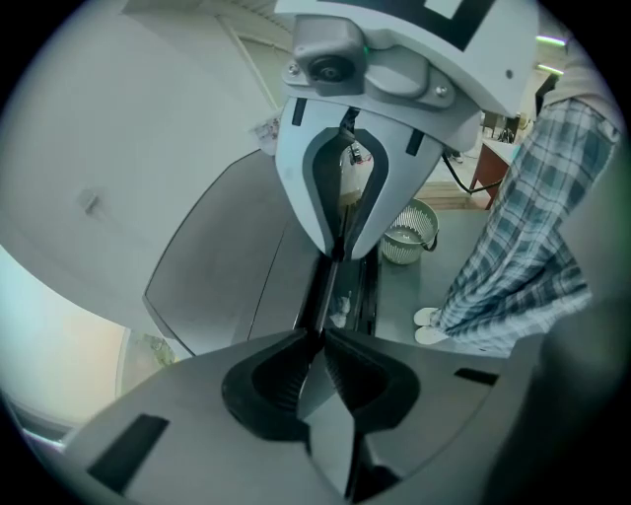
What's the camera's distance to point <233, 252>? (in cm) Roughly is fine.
19 cm
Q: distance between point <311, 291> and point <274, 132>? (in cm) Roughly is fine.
34 cm
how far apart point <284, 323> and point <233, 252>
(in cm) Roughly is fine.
13 cm
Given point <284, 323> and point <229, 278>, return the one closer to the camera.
point <284, 323>
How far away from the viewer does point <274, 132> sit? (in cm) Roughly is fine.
27 cm
